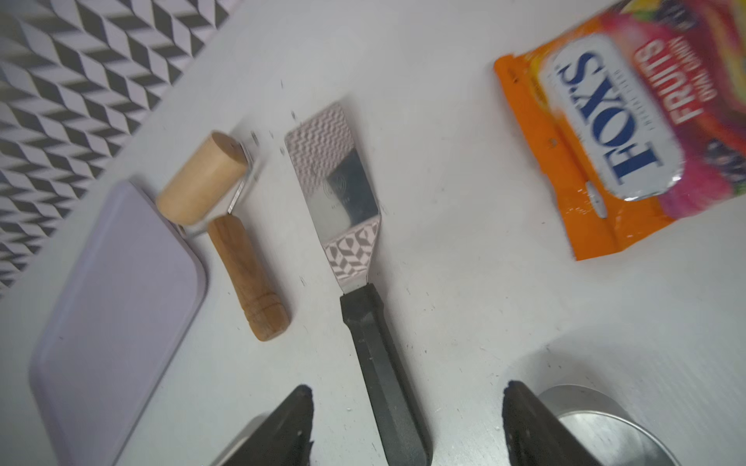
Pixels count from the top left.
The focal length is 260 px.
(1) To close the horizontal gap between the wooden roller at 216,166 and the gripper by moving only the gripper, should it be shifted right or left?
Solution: left
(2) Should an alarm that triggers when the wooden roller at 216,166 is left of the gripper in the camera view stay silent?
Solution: no
